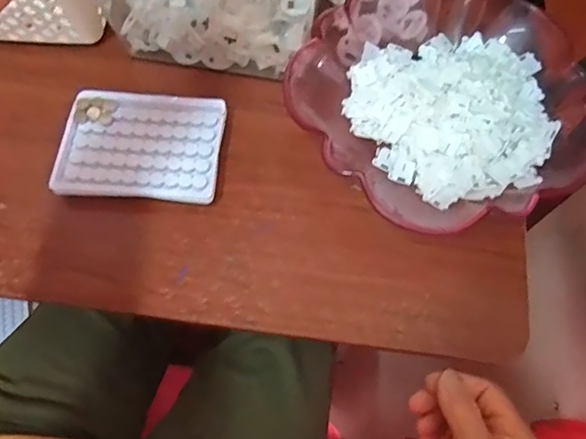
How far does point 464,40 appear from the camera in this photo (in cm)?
46.4

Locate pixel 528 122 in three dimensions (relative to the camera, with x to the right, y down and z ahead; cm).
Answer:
(20.6, -8.4, 41.5)

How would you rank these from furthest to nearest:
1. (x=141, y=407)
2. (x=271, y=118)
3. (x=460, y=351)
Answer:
(x=141, y=407)
(x=271, y=118)
(x=460, y=351)

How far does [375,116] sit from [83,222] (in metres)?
0.265

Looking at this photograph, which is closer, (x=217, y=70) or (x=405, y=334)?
(x=405, y=334)

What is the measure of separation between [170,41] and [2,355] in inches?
14.08

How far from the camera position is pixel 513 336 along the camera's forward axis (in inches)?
14.60

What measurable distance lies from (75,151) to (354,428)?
67.6cm

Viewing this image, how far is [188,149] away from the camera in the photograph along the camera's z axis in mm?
426

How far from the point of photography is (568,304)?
0.969 meters

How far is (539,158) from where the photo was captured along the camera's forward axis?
0.400 m

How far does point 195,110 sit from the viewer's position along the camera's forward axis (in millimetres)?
439

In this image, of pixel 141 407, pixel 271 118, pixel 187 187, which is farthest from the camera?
pixel 141 407

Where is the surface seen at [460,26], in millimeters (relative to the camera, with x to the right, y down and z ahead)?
(158, -182, 454)

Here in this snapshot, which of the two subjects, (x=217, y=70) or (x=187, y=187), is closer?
(x=187, y=187)

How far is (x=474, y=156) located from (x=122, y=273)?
306 mm

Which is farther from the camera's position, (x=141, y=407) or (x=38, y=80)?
(x=141, y=407)

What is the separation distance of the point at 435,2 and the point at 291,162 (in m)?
0.208

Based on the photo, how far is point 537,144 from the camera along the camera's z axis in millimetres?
405

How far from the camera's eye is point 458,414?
1.030ft

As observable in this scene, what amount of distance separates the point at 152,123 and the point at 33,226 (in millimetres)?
128

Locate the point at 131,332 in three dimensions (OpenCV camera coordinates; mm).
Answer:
(-173, 122, 537)

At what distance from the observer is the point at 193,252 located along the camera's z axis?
409 mm
